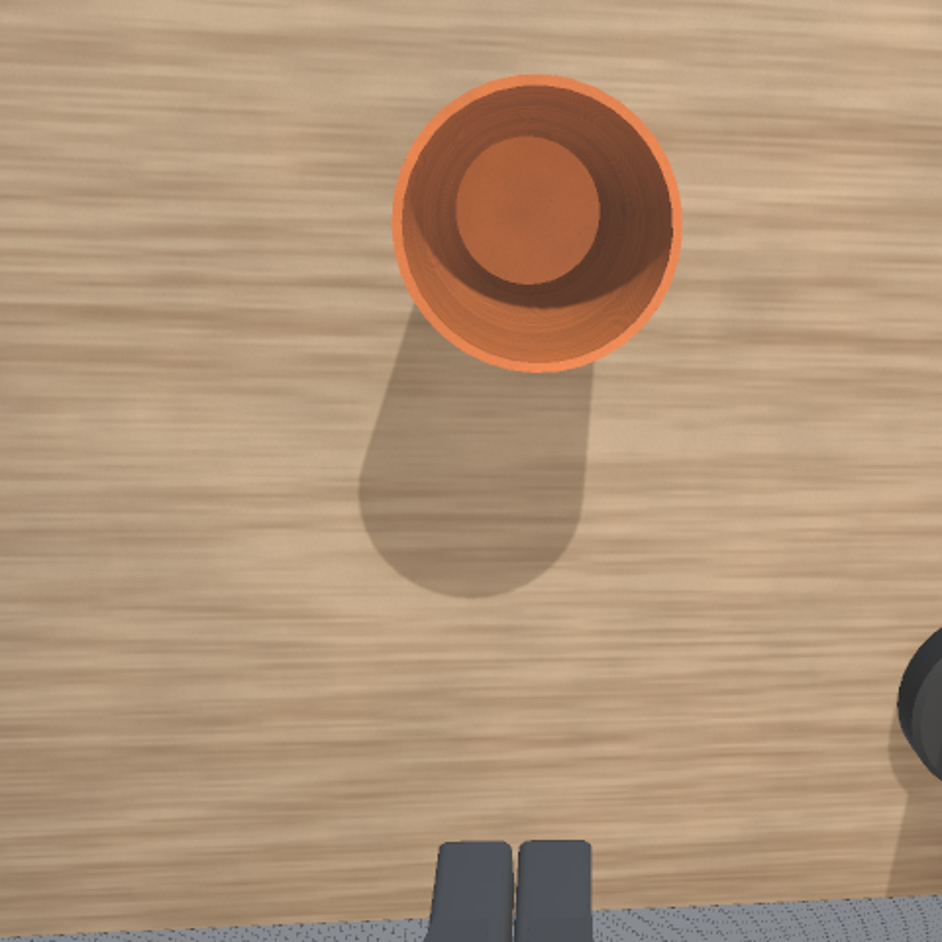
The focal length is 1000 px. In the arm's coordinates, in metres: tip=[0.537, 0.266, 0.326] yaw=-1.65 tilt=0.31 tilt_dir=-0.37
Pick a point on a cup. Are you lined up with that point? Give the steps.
Cup: at (536, 222)
Spot straight below the gripper: (498, 382)
Error right in the picture ≈ 0.017 m
Error up in the picture ≈ 0.063 m
Picture right, in the arm's axes = (cos(yaw), sin(yaw)) = (cos(-1.65), sin(-1.65)) = (-0.079, -0.997)
Picture up, in the arm's axes = (-sin(yaw), cos(yaw)) = (0.997, -0.079)
Move = error right × picture right + error up × picture up = 0.017 × (-0.079, -0.997) + 0.063 × (0.997, -0.079) = (0.061, -0.022) m
Target = tip + move = (0.537, 0.266) + (0.061, -0.022) = (0.598, 0.244) m
Distance to move = √(0.061² + (-0.022)²) = 0.065 m
Lined up (within 0.02 m)? 0.065 ≥ 0.02, so no
